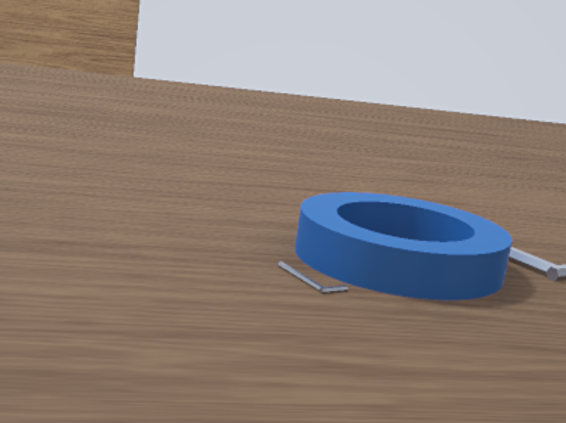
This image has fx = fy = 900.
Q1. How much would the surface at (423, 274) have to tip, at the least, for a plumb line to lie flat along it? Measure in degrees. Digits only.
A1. 0

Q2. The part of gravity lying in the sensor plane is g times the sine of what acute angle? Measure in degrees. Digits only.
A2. 75

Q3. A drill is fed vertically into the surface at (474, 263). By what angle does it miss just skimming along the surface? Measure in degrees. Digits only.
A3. 0

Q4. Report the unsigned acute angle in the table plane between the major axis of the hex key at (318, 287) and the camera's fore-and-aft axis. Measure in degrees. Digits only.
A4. 35

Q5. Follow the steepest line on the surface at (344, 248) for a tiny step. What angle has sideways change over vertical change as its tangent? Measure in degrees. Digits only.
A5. 0

